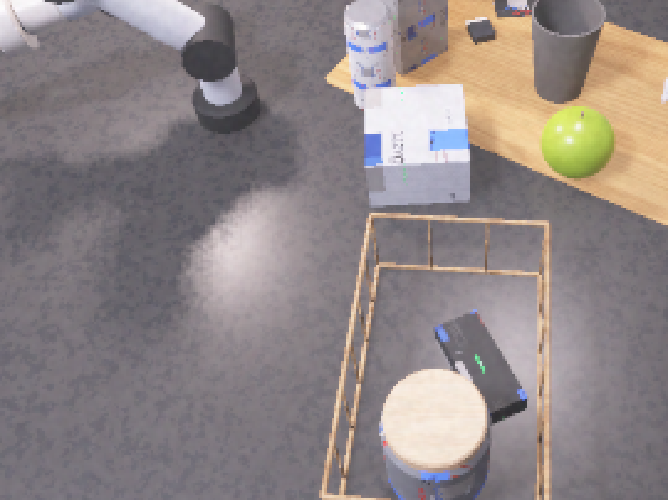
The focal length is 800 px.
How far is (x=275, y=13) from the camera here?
1115mm

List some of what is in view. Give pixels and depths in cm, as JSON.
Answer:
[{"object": "can", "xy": [369, 48], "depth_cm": 89.2}]

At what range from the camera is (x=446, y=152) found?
2.740 ft

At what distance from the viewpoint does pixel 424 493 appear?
2.110 ft

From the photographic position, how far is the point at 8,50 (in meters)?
0.883

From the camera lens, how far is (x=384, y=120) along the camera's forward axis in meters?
0.874

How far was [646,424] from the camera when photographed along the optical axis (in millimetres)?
703

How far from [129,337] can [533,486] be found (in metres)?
0.419

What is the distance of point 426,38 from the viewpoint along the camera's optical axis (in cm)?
98.9

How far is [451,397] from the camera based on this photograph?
63.2 centimetres

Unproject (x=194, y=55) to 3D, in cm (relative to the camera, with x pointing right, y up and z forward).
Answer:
(-15.0, 21.2, 89.3)

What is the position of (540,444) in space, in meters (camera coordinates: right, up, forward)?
(0.185, -0.173, 0.702)
